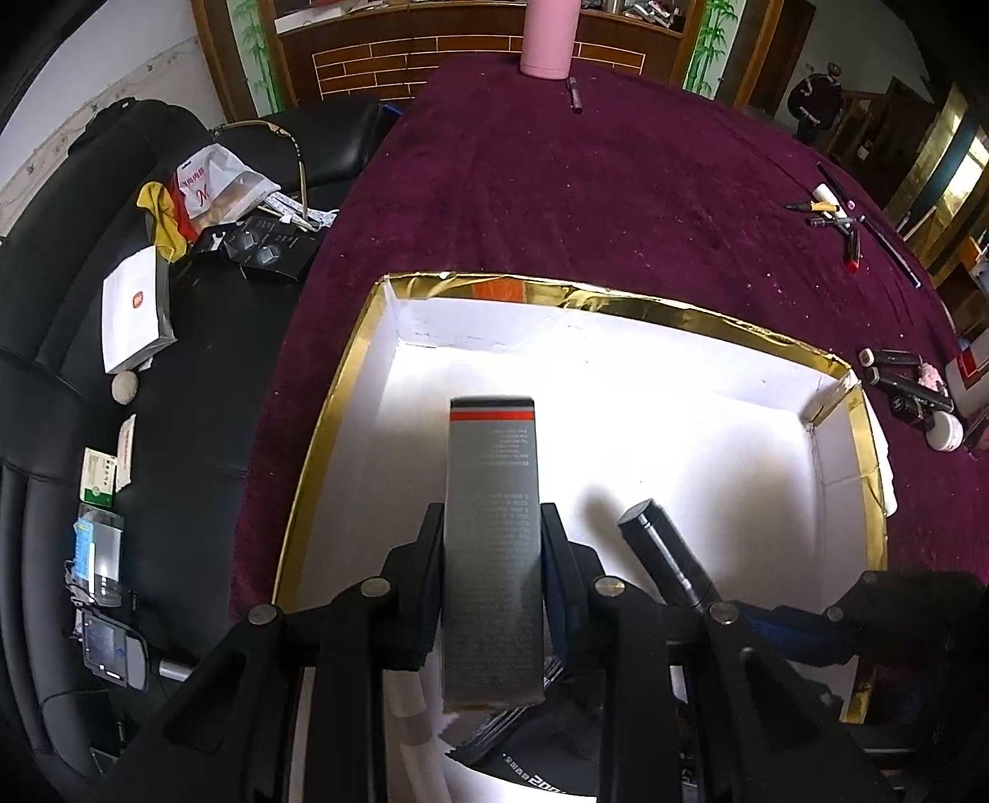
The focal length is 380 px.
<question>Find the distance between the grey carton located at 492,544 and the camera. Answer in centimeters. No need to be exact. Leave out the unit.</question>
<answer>10</answer>
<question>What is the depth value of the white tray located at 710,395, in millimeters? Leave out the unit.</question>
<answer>156</answer>
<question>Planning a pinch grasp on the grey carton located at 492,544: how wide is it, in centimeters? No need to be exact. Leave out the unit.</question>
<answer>3</answer>
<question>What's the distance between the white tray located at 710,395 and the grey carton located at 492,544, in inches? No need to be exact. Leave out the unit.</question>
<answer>5</answer>
